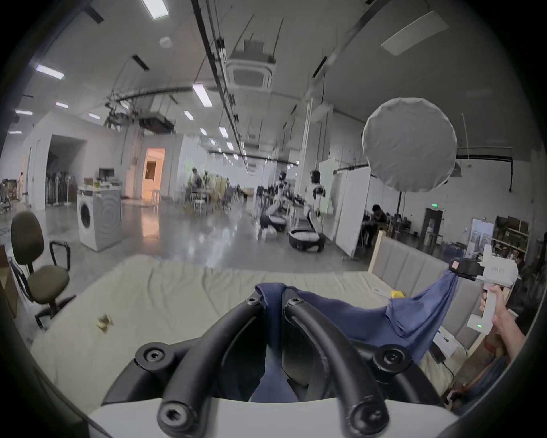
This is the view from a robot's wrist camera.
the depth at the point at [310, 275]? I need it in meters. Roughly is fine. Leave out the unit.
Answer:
1.15
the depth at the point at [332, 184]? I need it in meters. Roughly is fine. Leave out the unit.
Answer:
4.25
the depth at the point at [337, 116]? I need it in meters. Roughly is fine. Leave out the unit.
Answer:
5.94
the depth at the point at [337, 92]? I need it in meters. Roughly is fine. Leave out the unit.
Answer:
4.38
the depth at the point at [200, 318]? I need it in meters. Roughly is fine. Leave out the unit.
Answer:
0.57
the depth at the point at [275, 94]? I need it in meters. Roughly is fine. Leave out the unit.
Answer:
5.32
